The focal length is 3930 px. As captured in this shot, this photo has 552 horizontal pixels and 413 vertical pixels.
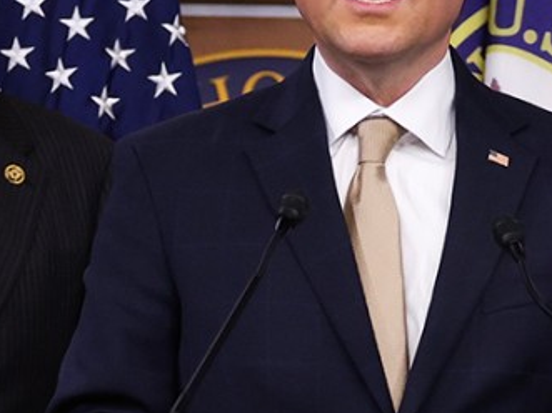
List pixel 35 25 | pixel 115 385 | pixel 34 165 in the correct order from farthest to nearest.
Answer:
pixel 35 25 → pixel 34 165 → pixel 115 385

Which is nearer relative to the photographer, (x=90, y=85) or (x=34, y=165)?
(x=34, y=165)

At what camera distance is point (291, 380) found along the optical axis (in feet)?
14.0

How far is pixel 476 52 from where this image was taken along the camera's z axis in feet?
26.4

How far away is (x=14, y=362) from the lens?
6.28 metres

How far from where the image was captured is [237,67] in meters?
9.08

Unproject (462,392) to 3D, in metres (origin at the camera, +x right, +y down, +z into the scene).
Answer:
(0.20, 0.20, 4.25)

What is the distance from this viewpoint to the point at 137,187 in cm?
456

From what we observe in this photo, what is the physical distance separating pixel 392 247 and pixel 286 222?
0.44m

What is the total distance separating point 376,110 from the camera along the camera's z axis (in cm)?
463

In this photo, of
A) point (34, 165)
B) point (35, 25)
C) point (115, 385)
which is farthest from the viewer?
point (35, 25)

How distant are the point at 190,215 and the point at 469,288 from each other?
0.37 m

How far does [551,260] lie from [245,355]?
367mm

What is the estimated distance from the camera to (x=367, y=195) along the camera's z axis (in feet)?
14.7

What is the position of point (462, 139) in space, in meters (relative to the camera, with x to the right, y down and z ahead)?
(0.22, -0.08, 4.58)

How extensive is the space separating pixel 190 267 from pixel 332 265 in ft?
0.56

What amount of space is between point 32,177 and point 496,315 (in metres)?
2.37

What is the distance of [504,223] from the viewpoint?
414 centimetres

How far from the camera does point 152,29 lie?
25.9 feet

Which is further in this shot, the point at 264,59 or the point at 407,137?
the point at 264,59

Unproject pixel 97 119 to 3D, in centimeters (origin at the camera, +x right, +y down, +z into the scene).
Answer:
(-36, -17, 783)

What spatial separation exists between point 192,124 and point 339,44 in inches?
11.2

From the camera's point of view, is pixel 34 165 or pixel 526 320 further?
pixel 34 165
